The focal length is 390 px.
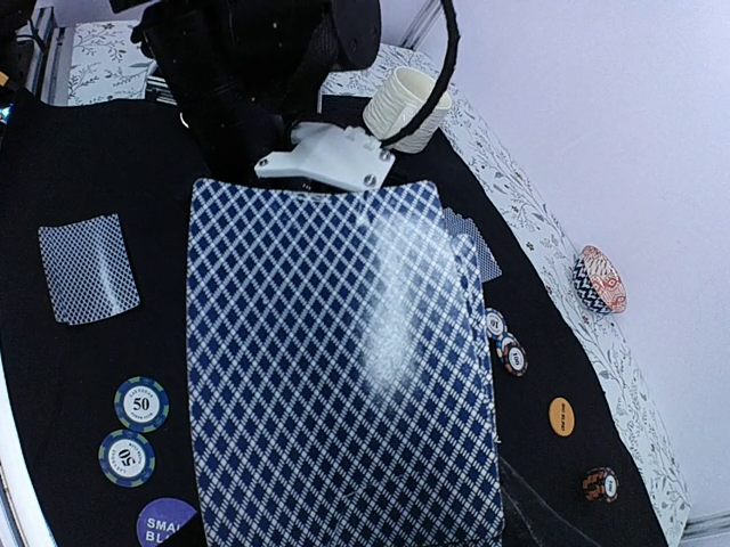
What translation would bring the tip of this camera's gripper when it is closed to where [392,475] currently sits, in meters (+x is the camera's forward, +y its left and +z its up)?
(-0.027, -0.003, 0.014)

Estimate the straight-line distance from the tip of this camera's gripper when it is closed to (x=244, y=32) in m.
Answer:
0.176

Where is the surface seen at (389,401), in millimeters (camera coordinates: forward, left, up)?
(72, -4, -25)

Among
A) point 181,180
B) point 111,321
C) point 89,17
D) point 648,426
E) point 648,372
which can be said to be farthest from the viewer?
point 648,372

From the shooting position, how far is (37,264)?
0.735ft

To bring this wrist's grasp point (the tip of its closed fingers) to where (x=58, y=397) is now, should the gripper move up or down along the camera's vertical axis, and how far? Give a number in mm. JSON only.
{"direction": "down", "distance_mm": 33}

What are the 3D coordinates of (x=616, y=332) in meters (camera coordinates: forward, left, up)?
(0.567, -0.428, -0.104)

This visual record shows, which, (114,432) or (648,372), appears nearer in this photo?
(114,432)

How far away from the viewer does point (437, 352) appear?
3.04 inches

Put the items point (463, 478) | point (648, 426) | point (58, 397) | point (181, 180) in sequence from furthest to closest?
point (648, 426) → point (181, 180) → point (58, 397) → point (463, 478)

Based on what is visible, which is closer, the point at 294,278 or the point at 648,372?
the point at 294,278

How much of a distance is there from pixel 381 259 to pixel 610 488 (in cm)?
46.6

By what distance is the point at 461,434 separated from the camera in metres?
0.071

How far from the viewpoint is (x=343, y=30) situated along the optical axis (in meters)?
0.140

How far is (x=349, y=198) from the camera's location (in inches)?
3.41

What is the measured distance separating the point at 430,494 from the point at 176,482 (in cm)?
22.4

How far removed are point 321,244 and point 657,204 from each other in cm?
63.6

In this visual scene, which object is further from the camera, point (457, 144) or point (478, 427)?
point (457, 144)

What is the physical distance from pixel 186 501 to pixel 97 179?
0.276 meters

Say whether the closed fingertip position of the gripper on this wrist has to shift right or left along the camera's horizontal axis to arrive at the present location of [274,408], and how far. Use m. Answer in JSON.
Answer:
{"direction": "left", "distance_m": 0.018}

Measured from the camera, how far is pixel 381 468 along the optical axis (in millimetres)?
66

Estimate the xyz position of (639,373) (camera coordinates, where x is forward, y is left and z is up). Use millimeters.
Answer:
(549, -477, -178)

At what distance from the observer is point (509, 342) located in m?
0.417

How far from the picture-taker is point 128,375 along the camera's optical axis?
23.0cm

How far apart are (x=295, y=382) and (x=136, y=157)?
0.345m

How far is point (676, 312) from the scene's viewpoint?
493 millimetres

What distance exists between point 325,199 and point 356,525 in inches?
2.66
